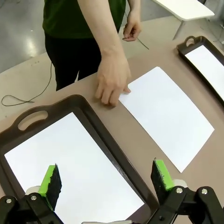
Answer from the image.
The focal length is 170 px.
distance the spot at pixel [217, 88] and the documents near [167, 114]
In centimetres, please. About 30.0 centimetres apart.
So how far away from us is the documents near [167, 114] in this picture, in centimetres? Close to 49.2 centimetres.
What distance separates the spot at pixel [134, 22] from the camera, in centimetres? Maybe 55.1 centimetres.
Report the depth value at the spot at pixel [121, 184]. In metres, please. 0.379 metres or so.
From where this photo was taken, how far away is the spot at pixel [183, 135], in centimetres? Roughly 47.3 centimetres.
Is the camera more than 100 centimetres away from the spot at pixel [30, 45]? Yep
